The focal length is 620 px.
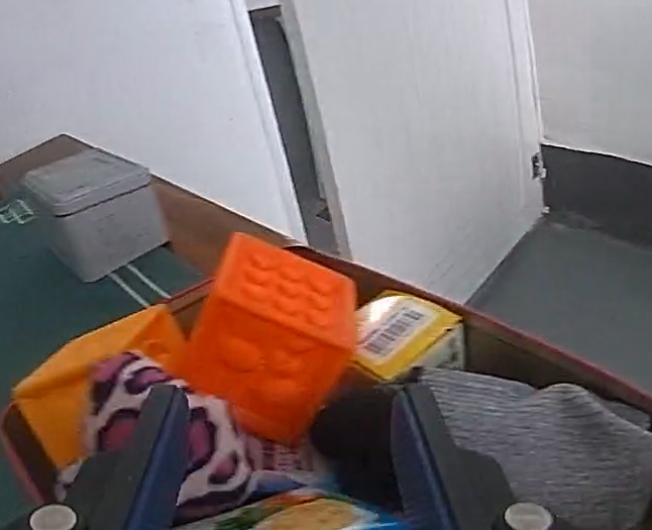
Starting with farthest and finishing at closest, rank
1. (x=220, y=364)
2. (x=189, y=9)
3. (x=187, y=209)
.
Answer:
1. (x=189, y=9)
2. (x=187, y=209)
3. (x=220, y=364)

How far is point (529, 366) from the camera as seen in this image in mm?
232

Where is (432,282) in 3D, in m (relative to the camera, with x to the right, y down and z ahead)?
(0.243, 0.040, 1.406)

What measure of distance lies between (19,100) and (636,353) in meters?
1.31

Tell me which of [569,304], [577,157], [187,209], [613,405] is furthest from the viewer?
[577,157]

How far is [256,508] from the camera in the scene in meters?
0.18

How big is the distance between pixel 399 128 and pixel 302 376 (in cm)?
100.9

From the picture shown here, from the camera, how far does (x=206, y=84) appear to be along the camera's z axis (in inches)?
38.13

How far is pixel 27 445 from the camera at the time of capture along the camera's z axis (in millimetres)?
234

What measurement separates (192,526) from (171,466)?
0.08 m

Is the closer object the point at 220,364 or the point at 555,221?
the point at 220,364

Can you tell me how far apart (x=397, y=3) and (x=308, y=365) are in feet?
3.34

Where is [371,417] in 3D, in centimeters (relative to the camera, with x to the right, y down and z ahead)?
(1.6, 5.2, 20.6)

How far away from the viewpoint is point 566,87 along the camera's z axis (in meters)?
1.51

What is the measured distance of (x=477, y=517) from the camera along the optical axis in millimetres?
80

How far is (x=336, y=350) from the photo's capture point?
21.8cm

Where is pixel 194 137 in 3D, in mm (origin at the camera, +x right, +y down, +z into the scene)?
(-215, -208, 985)

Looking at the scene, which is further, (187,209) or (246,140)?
(246,140)

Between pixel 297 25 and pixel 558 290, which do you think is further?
pixel 558 290

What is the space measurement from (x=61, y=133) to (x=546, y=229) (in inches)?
54.07

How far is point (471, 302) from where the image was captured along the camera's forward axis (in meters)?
1.55

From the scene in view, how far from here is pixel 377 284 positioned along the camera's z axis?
0.930ft

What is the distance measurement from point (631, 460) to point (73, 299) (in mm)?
383
